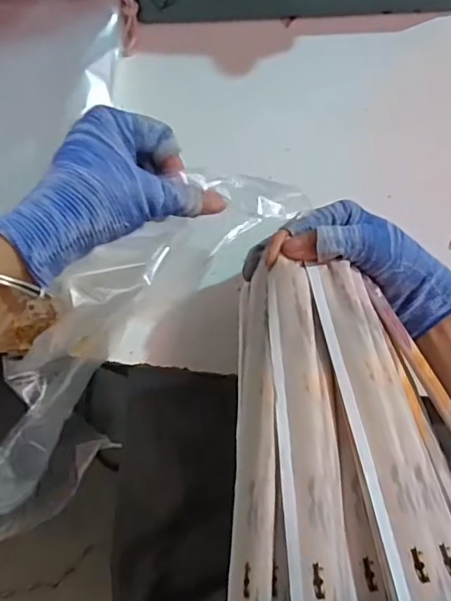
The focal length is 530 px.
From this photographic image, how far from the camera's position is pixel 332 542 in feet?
0.946

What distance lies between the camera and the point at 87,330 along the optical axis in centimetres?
45.6

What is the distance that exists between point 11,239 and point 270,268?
0.162 m

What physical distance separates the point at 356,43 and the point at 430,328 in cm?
30.1

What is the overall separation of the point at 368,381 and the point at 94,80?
1.107ft

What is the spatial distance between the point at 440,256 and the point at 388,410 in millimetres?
206

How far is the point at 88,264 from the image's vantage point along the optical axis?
459 mm

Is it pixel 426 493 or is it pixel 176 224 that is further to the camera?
pixel 176 224

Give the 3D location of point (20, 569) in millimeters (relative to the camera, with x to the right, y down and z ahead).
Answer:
(-319, 419, 905)

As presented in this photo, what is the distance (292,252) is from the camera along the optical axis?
347 mm

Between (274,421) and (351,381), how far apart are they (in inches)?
2.03

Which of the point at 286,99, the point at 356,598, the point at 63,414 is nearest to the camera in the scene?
the point at 356,598

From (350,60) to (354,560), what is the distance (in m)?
0.424

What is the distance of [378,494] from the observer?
0.294m

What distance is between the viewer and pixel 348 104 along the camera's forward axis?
1.632 feet

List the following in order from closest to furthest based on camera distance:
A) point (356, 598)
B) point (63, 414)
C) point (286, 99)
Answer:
1. point (356, 598)
2. point (63, 414)
3. point (286, 99)

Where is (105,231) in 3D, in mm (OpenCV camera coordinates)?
(-65, -39, 295)

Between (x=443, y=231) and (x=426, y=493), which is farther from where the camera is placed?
(x=443, y=231)

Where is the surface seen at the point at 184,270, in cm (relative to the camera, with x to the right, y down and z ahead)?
(-3.5, -2.8, 46.6)

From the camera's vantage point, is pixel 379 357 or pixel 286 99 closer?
pixel 379 357

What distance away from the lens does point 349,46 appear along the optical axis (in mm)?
483

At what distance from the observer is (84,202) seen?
28.4 cm

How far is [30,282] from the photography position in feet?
0.939
